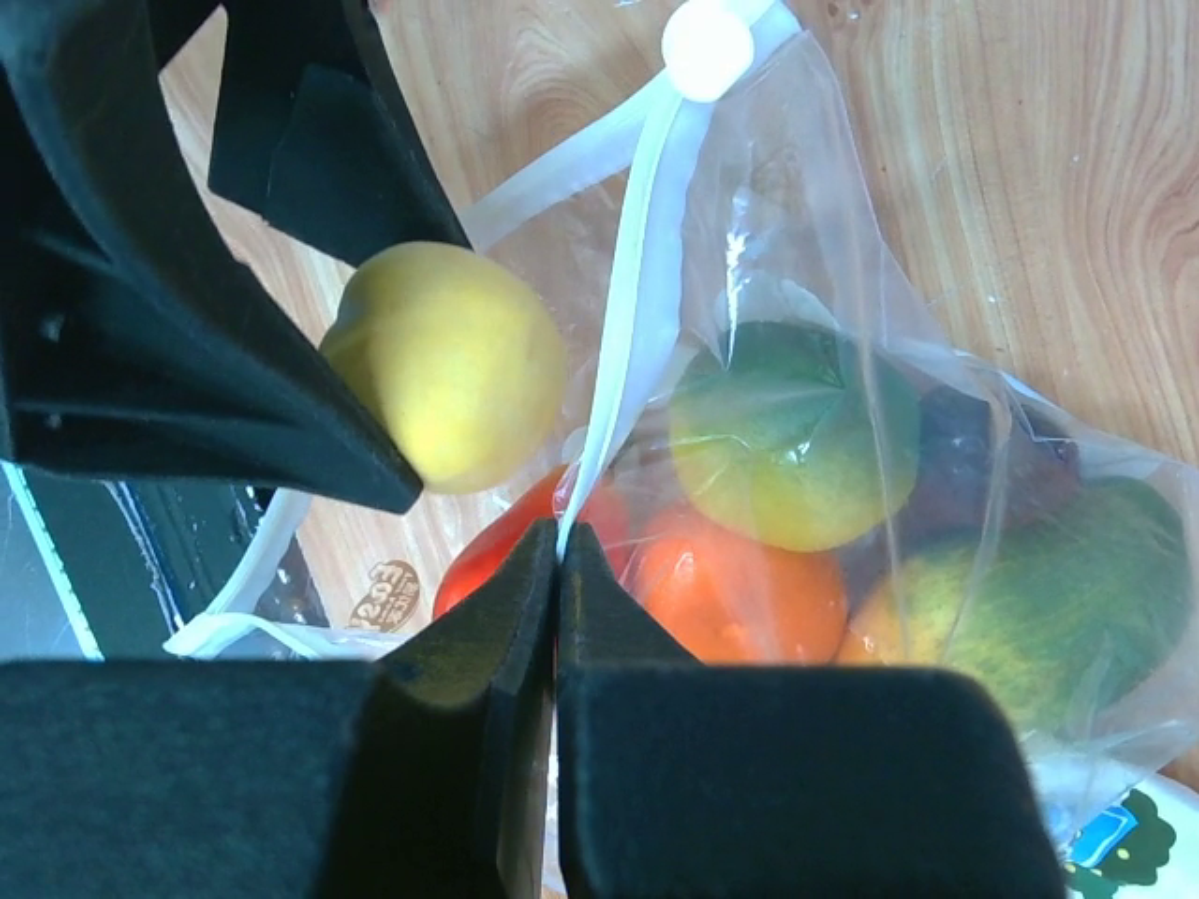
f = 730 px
A vertical partition drawn in the image halfway between the green fruit at x=780, y=454 and the yellow-green fruit at x=443, y=341 splits the picture in two. Which part holds the green fruit at x=780, y=454: right or left?
right
Using column numbers that increase to the right, is the column of the yellow-green fruit at x=443, y=341 the smaller number compared with the green fruit at x=780, y=454?
yes
Suppose a cable pulls the green fruit at x=780, y=454 and the yellow-green fruit at x=443, y=341 toward the lens at the same speed. Does the green fruit at x=780, y=454 arrive first?
no
